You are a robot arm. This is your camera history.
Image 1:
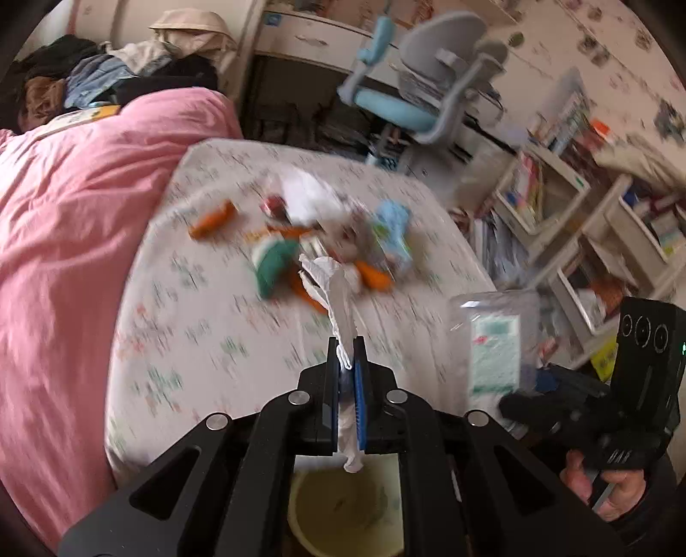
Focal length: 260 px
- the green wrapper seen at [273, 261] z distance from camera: 0.219 m
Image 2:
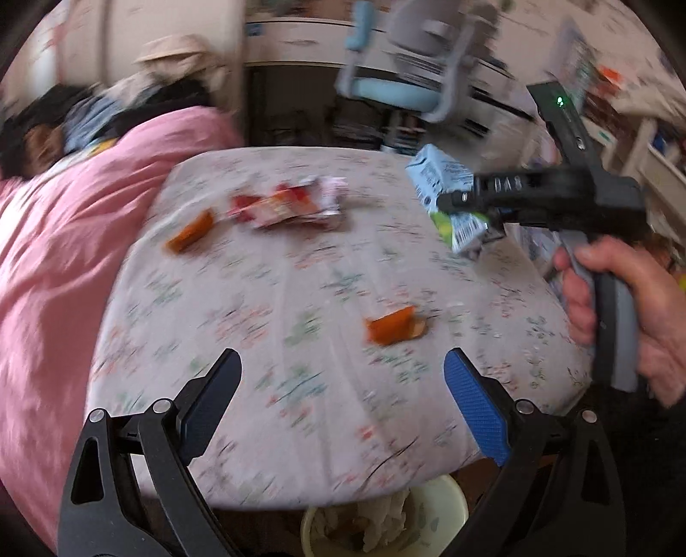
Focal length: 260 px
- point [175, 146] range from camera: 0.366 m
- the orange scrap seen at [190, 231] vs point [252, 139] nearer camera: the orange scrap seen at [190, 231]
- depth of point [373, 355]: 0.190 m
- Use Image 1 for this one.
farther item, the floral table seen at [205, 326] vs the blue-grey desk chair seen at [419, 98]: the blue-grey desk chair
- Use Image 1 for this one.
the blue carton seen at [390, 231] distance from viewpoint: 0.316 m
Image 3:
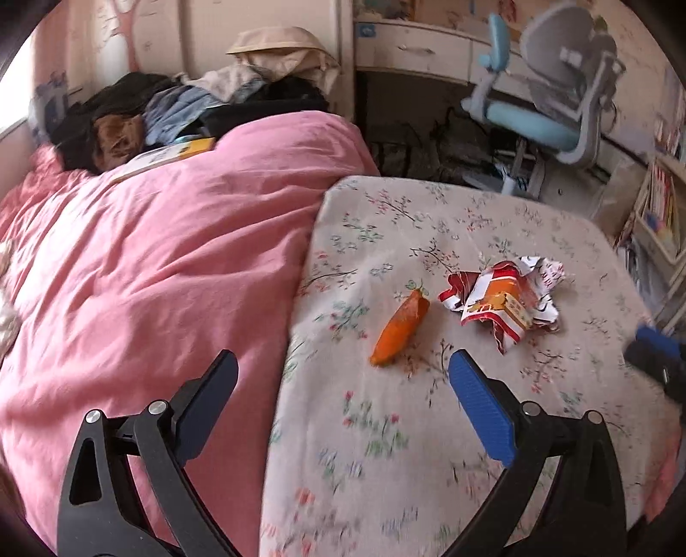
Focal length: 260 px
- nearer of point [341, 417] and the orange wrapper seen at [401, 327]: point [341, 417]
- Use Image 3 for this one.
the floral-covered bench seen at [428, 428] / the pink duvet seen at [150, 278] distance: 0.233 m
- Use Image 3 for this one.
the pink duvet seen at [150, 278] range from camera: 0.174 m
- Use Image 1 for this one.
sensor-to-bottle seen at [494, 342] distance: 0.120 m
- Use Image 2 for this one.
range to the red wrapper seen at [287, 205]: 0.259 m
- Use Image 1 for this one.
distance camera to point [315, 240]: 0.257 m
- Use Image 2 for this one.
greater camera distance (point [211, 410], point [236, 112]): point [236, 112]
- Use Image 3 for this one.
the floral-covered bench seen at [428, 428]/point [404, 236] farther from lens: point [404, 236]
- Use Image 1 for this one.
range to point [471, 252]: 0.436 m
